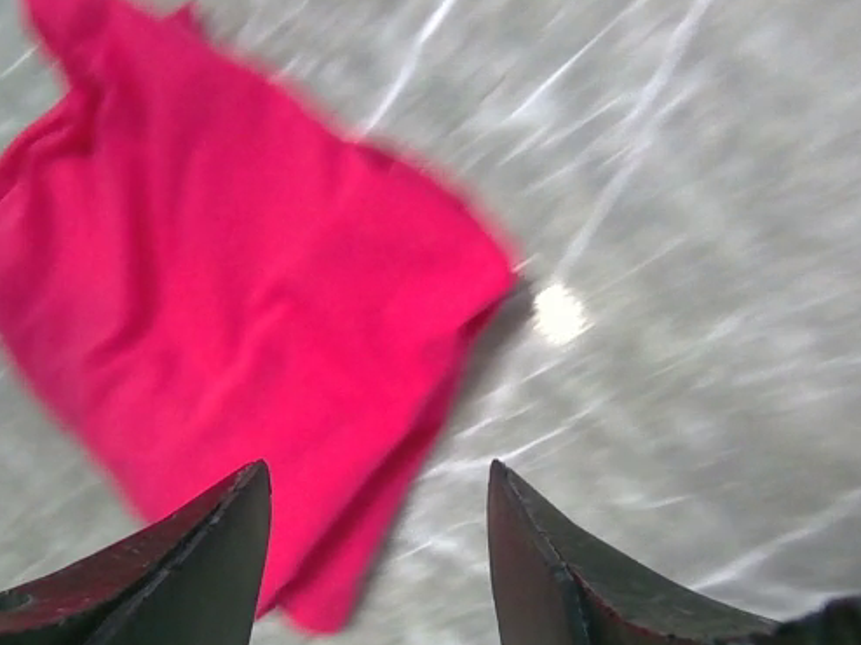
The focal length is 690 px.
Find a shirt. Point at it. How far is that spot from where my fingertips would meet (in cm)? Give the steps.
Where the fingertips would meet: at (376, 481), depth ≈ 14.9 cm
Shirt: at (213, 278), depth ≈ 29.7 cm
Ahead = object depth - fingertip depth = 29.7 - 14.9 = 14.8 cm
Right of the fingertips ≈ -7.6 cm
Down from the fingertips ≈ -6.9 cm
Total distance = √(ahead² + right² + down²) = √(14.8² + (-7.6)² + (-6.9)²) = 18.0 cm
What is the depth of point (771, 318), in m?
0.251
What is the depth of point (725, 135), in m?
0.259
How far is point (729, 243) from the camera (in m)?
0.257
